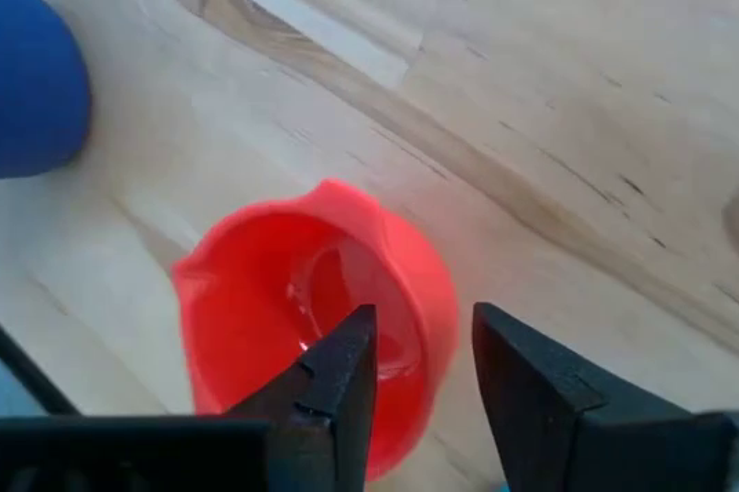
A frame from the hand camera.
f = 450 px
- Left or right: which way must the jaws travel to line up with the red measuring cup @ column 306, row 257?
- left
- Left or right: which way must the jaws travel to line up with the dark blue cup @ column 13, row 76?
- left
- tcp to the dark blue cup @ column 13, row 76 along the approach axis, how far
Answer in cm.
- ~7.3 centimetres
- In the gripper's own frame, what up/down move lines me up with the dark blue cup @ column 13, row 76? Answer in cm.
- 5.7 centimetres up
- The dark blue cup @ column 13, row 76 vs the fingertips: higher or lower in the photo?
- higher
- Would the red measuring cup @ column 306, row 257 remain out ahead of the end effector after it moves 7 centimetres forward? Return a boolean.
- false
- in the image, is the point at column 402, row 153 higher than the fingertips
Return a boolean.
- true
